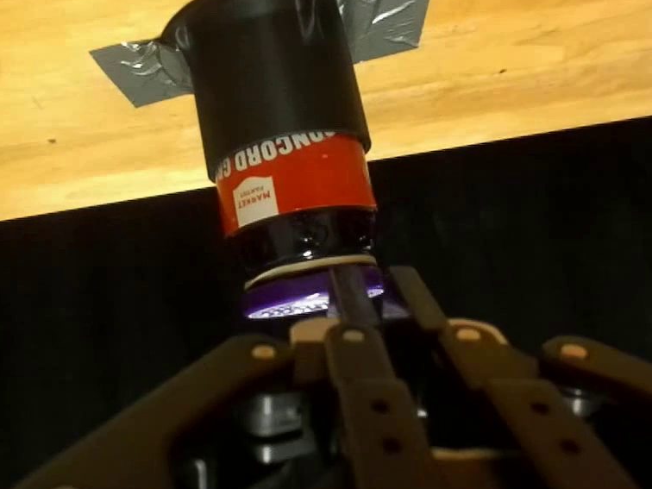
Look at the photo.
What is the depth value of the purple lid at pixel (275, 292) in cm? ~25.6 cm
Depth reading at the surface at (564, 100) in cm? ~51.5 cm
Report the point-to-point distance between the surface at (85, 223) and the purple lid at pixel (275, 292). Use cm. ~64.0 cm
